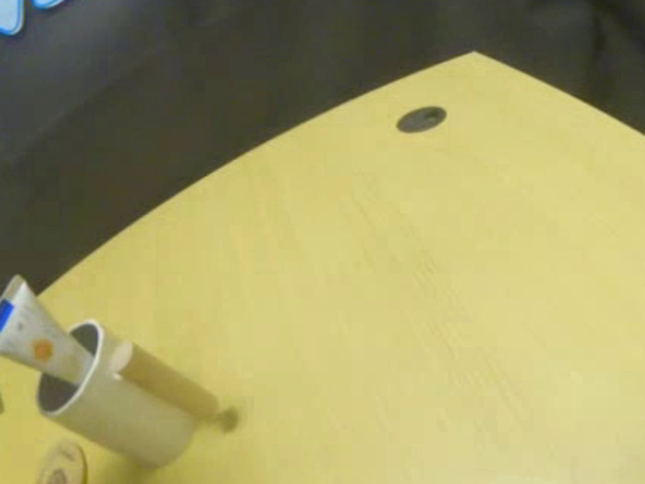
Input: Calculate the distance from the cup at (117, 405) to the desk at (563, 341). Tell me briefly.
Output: Close to 0.287 metres.
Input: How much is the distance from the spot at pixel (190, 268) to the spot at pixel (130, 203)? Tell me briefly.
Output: ~0.291 metres
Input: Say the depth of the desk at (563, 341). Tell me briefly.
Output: Depth: 0.254 metres.
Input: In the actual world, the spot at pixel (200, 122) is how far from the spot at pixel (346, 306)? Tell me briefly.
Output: Close to 0.464 metres.
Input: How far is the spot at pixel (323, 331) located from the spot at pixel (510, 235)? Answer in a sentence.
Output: I get 0.159 metres.
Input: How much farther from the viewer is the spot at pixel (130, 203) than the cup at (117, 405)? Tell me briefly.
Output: 0.433 metres farther.
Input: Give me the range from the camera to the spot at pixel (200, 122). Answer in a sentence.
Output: The depth is 0.690 metres.
